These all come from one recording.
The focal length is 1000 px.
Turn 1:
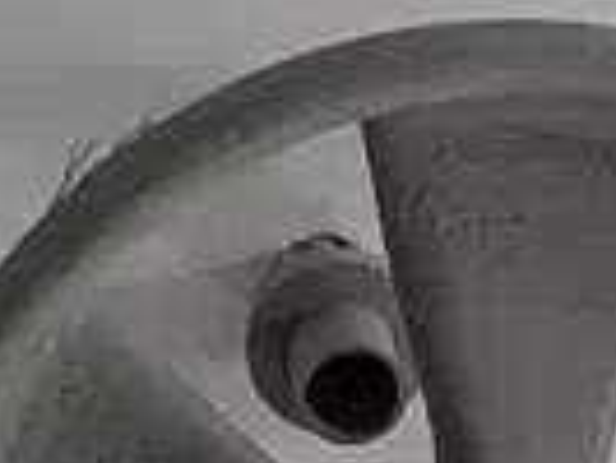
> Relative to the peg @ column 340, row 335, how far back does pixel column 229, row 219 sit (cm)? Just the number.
10.7
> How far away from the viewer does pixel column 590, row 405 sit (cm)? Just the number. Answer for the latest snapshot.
23.2
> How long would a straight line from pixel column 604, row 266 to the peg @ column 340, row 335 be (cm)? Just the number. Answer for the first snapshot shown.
10.7
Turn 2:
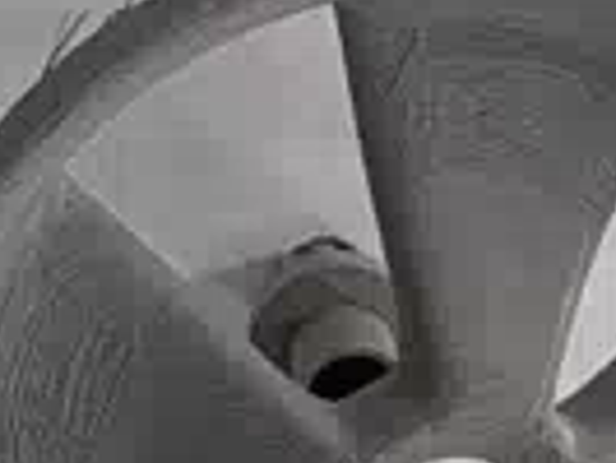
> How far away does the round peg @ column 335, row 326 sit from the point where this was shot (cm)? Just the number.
32.5
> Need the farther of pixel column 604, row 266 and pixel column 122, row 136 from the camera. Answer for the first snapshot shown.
pixel column 122, row 136
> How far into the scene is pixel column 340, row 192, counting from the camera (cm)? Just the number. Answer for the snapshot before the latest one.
43.0
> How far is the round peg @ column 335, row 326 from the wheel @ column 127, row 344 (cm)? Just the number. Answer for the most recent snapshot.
10.7
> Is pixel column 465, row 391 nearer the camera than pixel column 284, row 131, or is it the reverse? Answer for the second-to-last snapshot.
pixel column 284, row 131
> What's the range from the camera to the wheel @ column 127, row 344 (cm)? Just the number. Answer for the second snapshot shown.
23.1
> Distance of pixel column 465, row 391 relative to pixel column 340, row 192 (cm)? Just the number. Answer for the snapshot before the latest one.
21.0
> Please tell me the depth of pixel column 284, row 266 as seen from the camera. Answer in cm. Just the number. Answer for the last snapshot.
39.5
